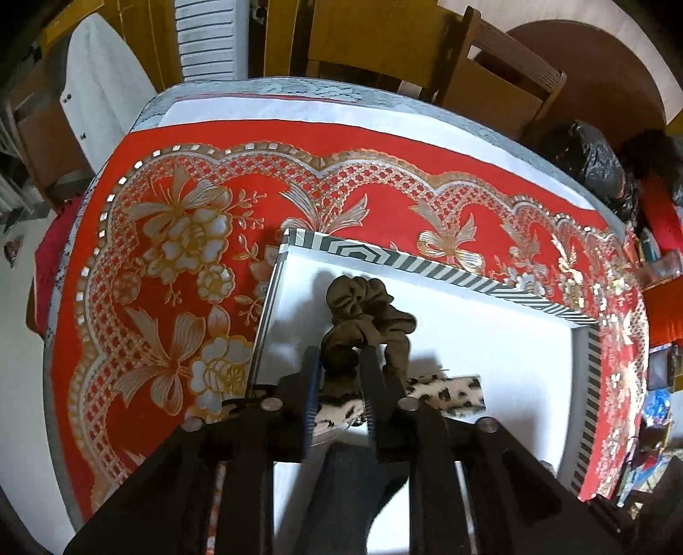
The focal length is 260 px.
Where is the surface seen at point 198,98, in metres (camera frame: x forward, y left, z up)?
(0.211, 0.166, 0.218)

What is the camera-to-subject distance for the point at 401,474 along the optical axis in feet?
0.41

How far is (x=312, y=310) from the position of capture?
164 millimetres

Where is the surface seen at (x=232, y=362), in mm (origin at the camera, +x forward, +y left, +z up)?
(146, 67, -46)

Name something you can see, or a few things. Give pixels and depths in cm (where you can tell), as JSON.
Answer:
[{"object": "brown scrunchie", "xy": [363, 312], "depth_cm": 15.2}, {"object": "black bag", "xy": [585, 158]}, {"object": "leopard-print hair tie", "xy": [444, 393]}, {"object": "white tray", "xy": [425, 265], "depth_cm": 15.7}]

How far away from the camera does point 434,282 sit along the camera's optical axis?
0.572ft

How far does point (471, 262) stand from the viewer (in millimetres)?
207

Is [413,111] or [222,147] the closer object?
[222,147]

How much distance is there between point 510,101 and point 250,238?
2.641 feet

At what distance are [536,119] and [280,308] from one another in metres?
0.91

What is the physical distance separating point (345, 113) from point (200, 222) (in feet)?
0.62

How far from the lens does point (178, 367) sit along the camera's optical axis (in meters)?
0.14

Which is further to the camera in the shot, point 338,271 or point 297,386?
point 338,271

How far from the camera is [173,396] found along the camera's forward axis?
5.12 inches

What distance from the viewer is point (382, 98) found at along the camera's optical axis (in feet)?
0.86

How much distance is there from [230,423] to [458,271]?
0.15 m

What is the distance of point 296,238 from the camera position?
148 millimetres
